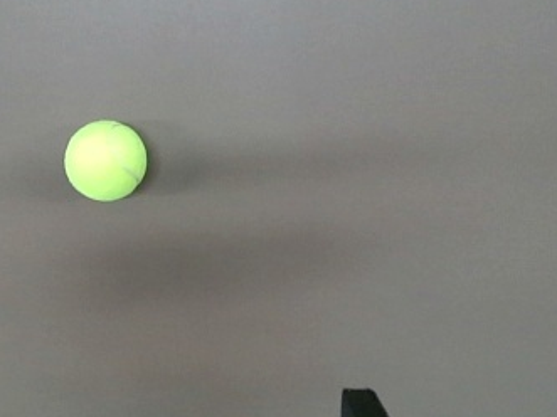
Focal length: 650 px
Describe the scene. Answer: A bright yellow-green ball rests on a plain grey surface toward the upper left, with soft shadows around it. A small black object pokes in at the bottom edge, probably part of the gripper. The rest of the surface is empty.
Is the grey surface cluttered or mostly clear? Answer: The grey surface is mostly clear.
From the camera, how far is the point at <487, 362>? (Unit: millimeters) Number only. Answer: 617
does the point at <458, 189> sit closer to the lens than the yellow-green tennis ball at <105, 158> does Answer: no
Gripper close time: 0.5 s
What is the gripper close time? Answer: 0.5 s
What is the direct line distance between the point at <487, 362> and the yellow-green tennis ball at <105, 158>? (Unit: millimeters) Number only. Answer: 382
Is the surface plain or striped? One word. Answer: Plain
